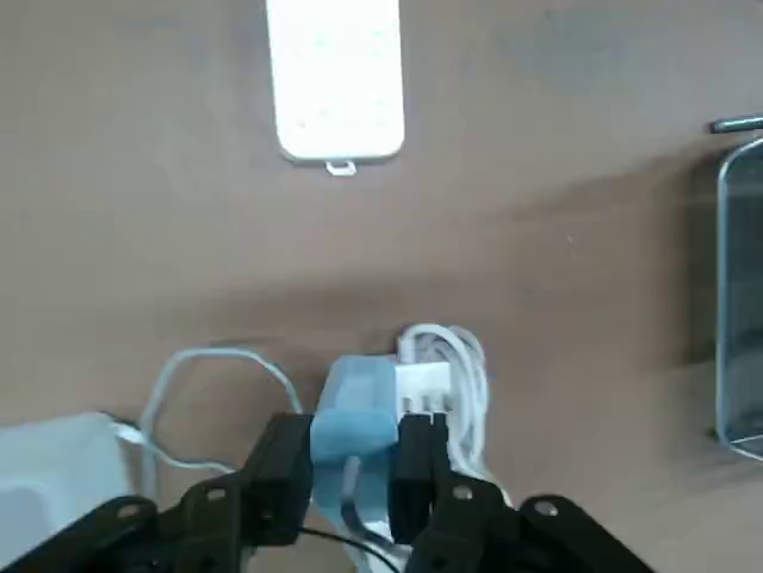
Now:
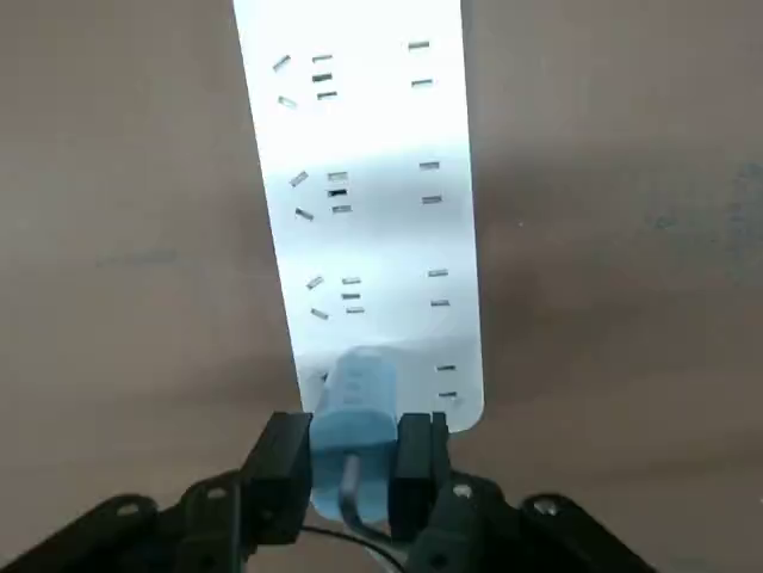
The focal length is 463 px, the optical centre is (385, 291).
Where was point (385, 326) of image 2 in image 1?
[341, 69]
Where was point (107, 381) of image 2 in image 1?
[106, 124]
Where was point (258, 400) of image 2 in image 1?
[235, 147]
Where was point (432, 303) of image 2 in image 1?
[371, 55]
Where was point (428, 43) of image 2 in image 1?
out of view
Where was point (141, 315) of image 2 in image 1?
[145, 67]
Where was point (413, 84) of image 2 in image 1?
out of view
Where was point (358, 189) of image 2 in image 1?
out of view
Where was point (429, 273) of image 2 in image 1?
[370, 34]
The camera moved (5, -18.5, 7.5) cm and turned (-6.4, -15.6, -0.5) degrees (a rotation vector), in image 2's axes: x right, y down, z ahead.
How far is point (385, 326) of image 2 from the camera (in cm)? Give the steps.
Match in image 1: (341, 69)
Lens distortion: small
Corrected for the turn = (341, 69) rotated by (6.4, 15.6, 0.5) degrees = (472, -2)
Disparity in y = -2 - 326 = -328 px
Pixels from centre = -2 - 291 = -293 px
Depth = (focal length * move down - pixels from centre * move ahead) / disparity = (463 * (-18.5) - (-293) * 7.5) / (-328) = (-8565.5 - (-2197.5)) / (-328) = -6368 / (-328) = 19.4 cm
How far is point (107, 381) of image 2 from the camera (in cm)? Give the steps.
Match in image 1: (106, 124)
Lens distortion: small
Corrected for the turn = (106, 124) rotated by (6.4, 15.6, 0.5) degrees = (250, 84)
Disparity in y = 84 - 381 = -297 px
Pixels from centre = 84 - 291 = -207 px
Depth = (focal length * move down - pixels from centre * move ahead) / disparity = (463 * (-18.5) - (-207) * 7.5) / (-297) = (-8565.5 - (-1552.5)) / (-297) = -7013 / (-297) = 23.6 cm
